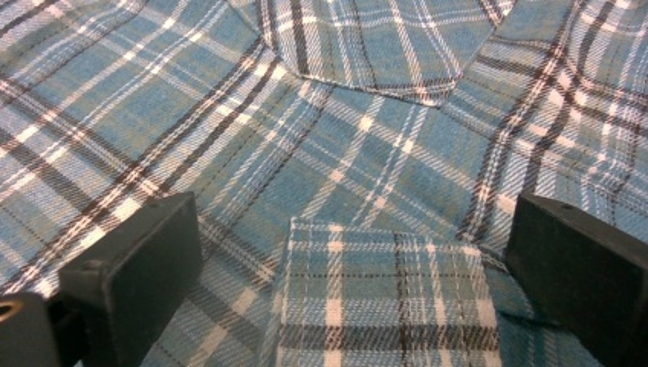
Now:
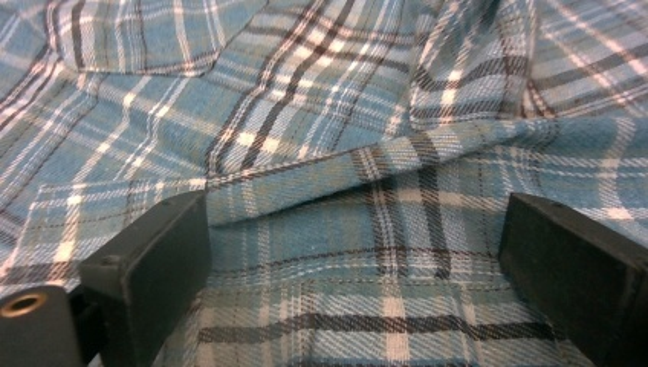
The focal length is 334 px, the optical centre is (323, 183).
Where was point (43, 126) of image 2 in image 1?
[266, 135]
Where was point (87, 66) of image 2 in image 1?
[313, 73]
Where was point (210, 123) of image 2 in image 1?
[461, 172]
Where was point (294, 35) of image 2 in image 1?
[544, 75]
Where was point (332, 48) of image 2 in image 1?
[585, 100]
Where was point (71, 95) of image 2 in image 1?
[292, 103]
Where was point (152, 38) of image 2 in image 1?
[377, 51]
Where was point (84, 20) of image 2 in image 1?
[307, 20]
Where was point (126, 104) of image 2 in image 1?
[362, 128]
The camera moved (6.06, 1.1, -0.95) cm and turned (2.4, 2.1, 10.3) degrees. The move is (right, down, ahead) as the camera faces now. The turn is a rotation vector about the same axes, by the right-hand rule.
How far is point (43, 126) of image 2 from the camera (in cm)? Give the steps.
In image 1: (266, 135)
Lens distortion: small
Without the rotation = (266, 135) rotated by (-2.4, -2.1, -10.3) degrees = (247, 161)
Parallax in x = 247 - 43 = 204 px
Pixels from centre = 247 - 323 = -76 px
Depth = (focal length · move right - pixels from centre · move ahead) / parallax = (334 · 6.06 - (-76) · (-0.95)) / 204 = (2024.04 - 72.2) / 204 = 1951.84 / 204 = 9.6 cm
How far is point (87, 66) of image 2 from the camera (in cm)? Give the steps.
In image 1: (313, 73)
Lens distortion: small
Without the rotation = (313, 73) rotated by (-2.4, -2.1, -10.3) degrees = (283, 93)
Parallax in x = 283 - 87 = 196 px
Pixels from centre = 283 - 323 = -40 px
Depth = (focal length · move right - pixels from centre · move ahead) / parallax = (334 · 6.06 - (-40) · (-0.95)) / 196 = (2024.04 - 38) / 196 = 1986.04 / 196 = 10.1 cm
